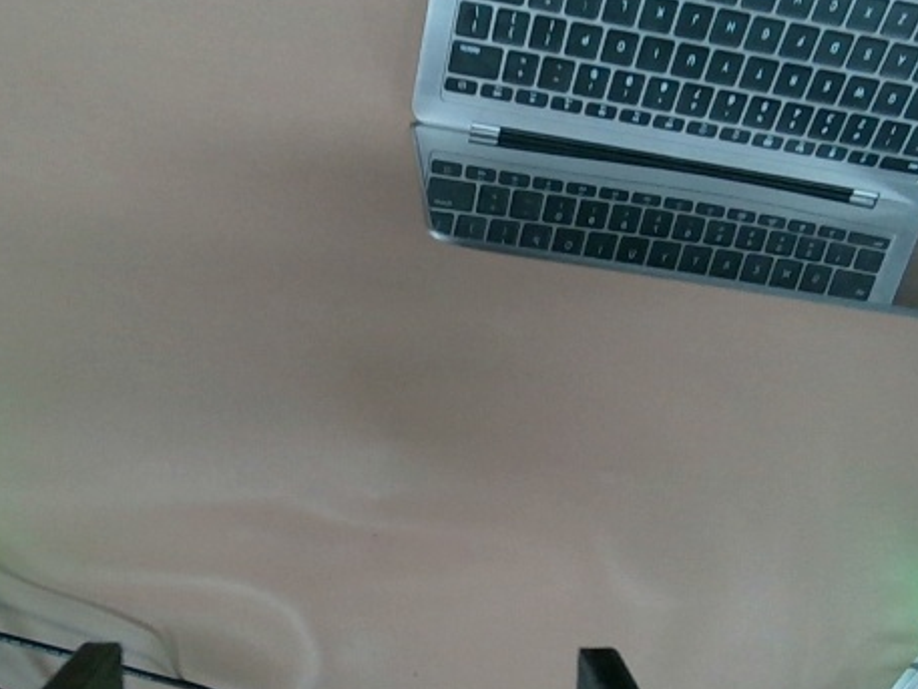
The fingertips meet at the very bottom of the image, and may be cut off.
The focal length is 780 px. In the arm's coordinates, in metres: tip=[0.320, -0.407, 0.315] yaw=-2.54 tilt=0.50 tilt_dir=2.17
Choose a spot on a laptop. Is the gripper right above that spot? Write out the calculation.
Laptop: pixel (706, 79)
Spot straight below the gripper: (376, 165)
Offset right in the image ~ 0.173 m
Offset up in the image ~ 0.043 m
Image right, in the arm's axes = (cos(yaw), sin(yaw)) = (cos(-2.54), sin(-2.54)) = (-0.824, -0.566)
Image up, in the arm's axes = (-sin(yaw), cos(yaw)) = (0.566, -0.824)
Move = offset right * image right + offset up * image up = 0.173 * (-0.824, -0.566) + 0.043 * (0.566, -0.824) = (-0.118, -0.133) m
Target = tip + move = (0.320, -0.407) + (-0.118, -0.133) = (0.202, -0.540) m
Length of the move = sqrt((-0.118)**2 + (-0.133)**2) = 0.178 m
Lined up (within 0.02 m)? 0.178 >= 0.02, so no
